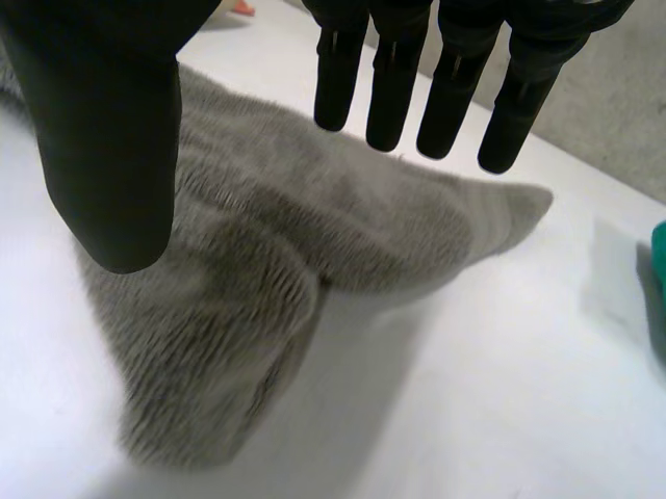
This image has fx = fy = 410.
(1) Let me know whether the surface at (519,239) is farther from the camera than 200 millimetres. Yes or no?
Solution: Yes
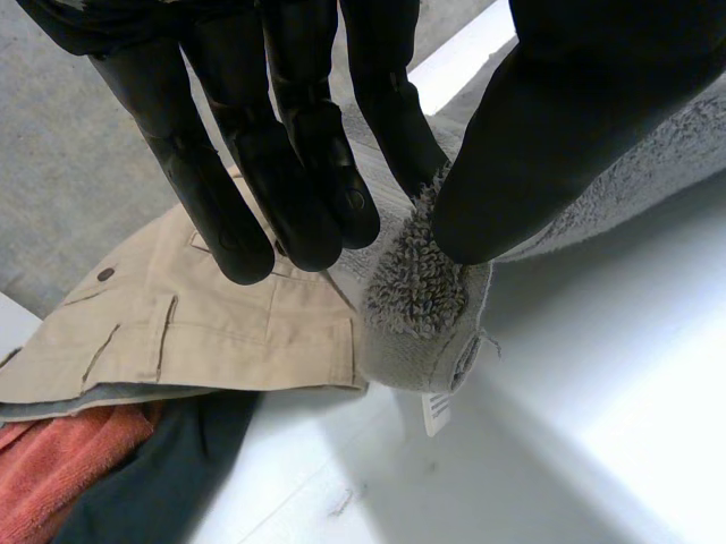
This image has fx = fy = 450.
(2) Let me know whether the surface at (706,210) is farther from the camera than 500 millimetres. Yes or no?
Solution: No
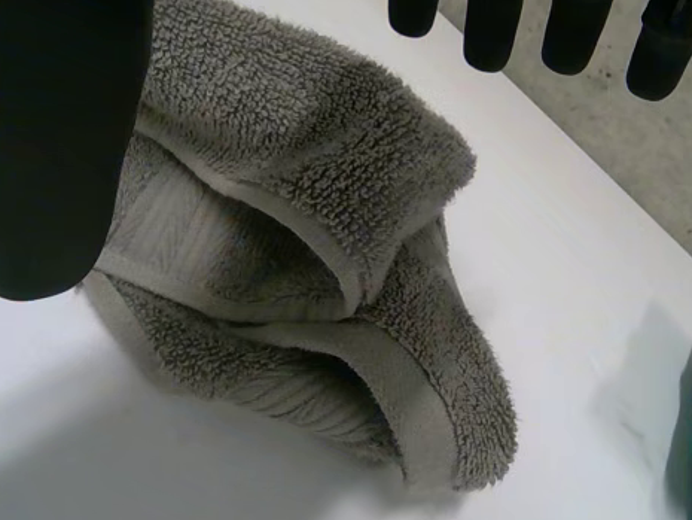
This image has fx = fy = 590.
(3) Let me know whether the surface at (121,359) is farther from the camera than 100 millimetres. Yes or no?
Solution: Yes
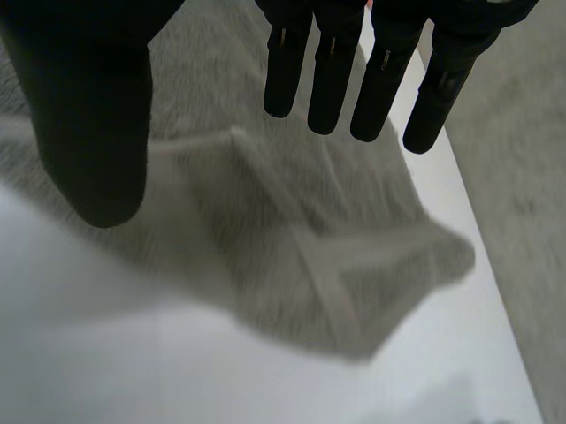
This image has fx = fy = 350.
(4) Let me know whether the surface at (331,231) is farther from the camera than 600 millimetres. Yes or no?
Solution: No
